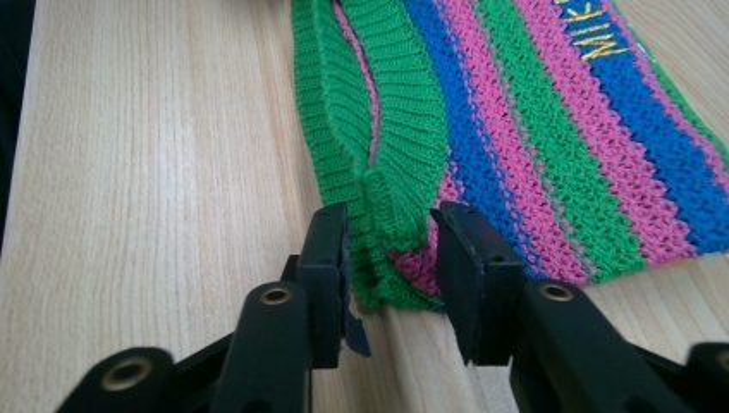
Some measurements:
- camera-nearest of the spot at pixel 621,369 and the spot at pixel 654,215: the spot at pixel 621,369
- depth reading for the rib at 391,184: 4.0 inches
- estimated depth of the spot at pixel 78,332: 4.2 inches
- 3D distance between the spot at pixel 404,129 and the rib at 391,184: 1.0 inches
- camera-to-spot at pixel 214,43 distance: 6.0 inches
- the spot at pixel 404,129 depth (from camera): 4.6 inches
